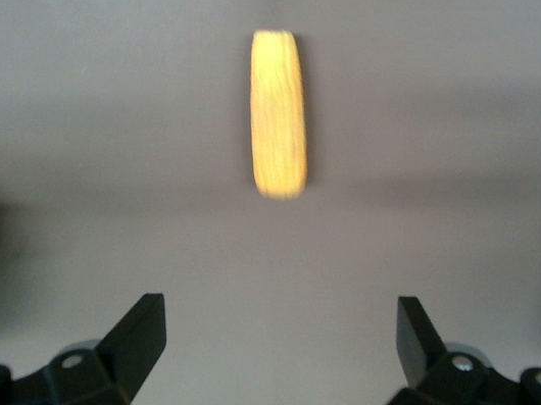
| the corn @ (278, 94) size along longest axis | 155 millimetres |
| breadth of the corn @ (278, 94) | 48 millimetres |
